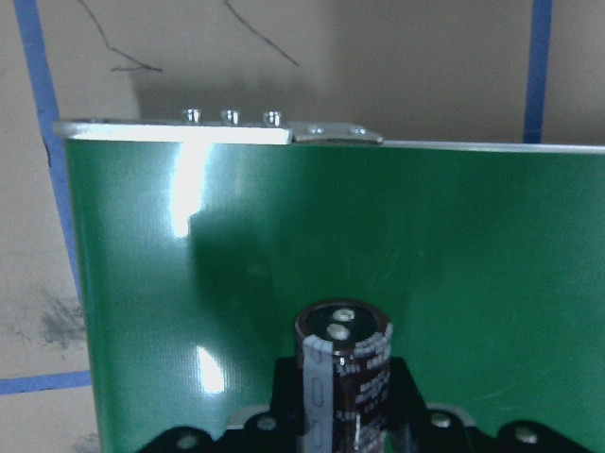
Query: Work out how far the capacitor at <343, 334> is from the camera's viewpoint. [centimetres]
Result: 13 centimeters, roughly.
